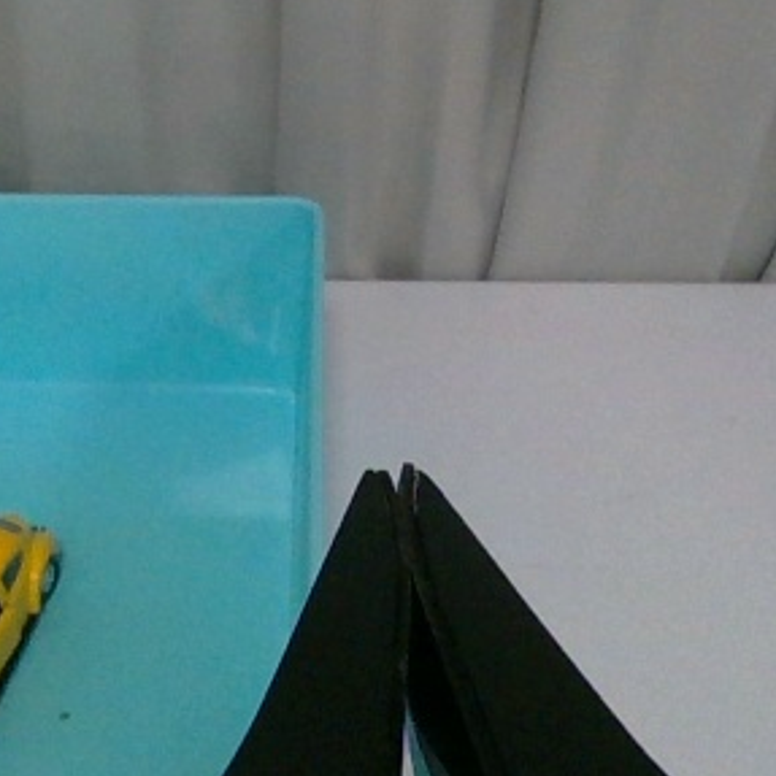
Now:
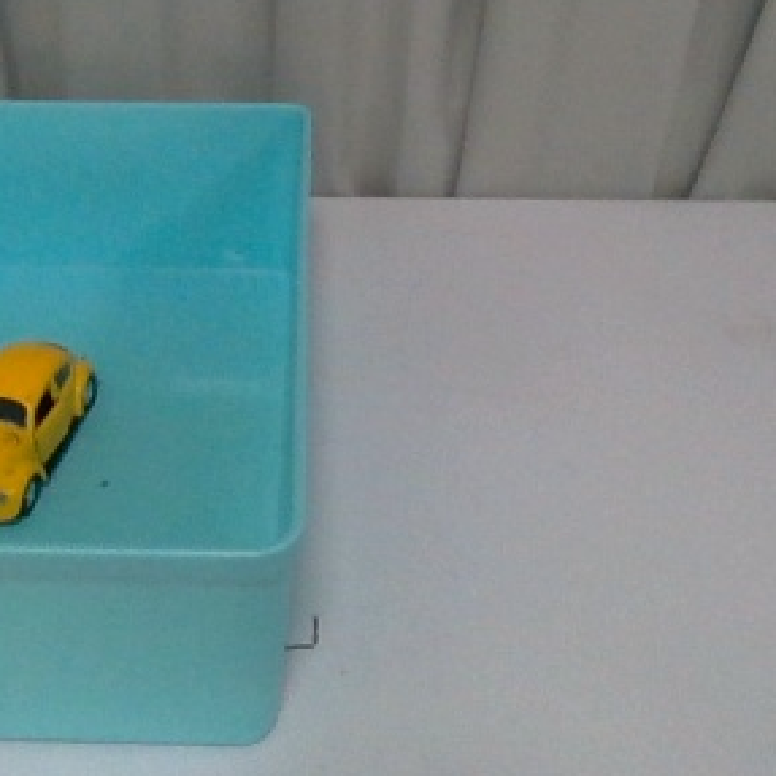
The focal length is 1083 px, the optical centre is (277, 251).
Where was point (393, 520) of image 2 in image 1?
hidden
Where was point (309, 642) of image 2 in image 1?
hidden
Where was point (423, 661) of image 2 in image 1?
out of view
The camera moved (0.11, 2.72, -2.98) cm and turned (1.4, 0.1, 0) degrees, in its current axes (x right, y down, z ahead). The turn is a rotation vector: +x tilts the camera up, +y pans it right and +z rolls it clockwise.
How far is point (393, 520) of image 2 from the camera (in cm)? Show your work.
Match in image 1: hidden, so can't triangulate
Depth by eye ≈ 45.4 cm
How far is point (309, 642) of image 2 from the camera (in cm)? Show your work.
Match in image 1: hidden, so can't triangulate
Depth by eye ≈ 39.9 cm
